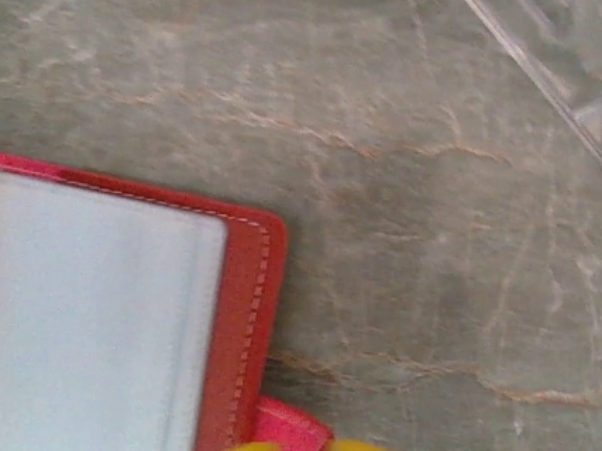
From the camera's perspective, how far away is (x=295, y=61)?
0.422 feet

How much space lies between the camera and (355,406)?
0.439 feet

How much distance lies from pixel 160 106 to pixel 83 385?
6.9cm

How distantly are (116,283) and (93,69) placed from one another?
52mm

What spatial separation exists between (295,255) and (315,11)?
0.06 m

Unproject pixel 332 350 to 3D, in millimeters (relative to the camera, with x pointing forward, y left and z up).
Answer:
(133, -8, -31)

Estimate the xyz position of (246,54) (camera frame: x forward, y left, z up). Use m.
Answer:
(0.130, 0.013, 0.040)

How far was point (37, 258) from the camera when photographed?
12.7 centimetres

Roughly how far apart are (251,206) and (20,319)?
0.06 meters

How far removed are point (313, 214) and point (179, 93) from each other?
0.04 meters

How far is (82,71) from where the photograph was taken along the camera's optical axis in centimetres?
13.5

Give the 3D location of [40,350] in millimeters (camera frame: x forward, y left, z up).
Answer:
(129, 62, -30)

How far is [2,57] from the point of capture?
5.40 inches

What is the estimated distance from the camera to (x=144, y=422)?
128mm

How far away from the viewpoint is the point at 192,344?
0.13m

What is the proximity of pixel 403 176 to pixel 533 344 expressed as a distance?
0.05 metres

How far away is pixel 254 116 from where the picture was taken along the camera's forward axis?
131mm

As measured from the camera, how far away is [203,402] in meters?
0.13
